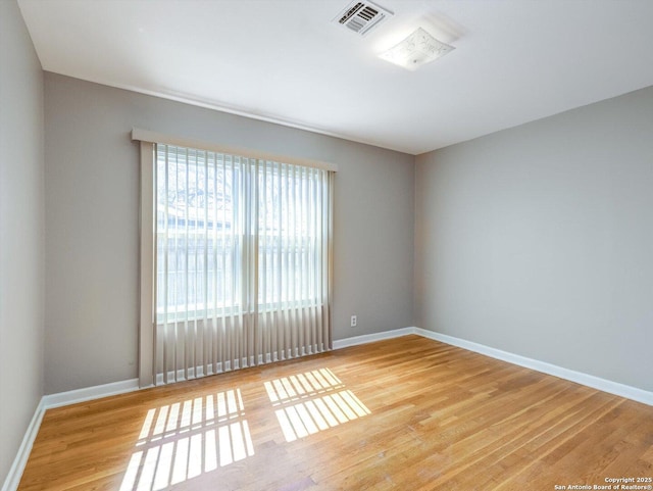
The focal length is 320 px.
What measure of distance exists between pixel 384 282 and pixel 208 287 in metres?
2.43

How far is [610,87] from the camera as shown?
9.03 feet

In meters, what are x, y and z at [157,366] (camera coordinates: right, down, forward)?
(-1.56, 1.12, 2.96)

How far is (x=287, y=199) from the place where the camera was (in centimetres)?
366

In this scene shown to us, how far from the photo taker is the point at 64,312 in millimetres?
2623

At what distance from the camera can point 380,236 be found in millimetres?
4527

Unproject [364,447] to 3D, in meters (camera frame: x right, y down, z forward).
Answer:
(0.25, 1.32, 2.09)

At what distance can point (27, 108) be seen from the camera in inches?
81.3

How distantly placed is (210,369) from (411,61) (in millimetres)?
3269

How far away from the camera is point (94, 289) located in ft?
8.96

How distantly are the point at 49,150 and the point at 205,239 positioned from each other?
1374 mm

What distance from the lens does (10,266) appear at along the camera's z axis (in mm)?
1733

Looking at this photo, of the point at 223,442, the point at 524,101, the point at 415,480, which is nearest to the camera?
the point at 415,480

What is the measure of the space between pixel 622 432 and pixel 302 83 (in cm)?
361

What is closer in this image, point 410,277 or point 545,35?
point 545,35

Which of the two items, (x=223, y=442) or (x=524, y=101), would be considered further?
(x=524, y=101)

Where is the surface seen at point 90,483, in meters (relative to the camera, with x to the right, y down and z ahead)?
(-1.30, 1.30, 1.76)

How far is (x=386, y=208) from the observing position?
4.59m

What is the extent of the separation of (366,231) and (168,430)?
3092mm

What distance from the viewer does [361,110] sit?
3.33 m

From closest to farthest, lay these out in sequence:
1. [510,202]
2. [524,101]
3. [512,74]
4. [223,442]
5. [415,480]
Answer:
[415,480], [223,442], [512,74], [524,101], [510,202]

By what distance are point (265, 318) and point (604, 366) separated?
3.31m
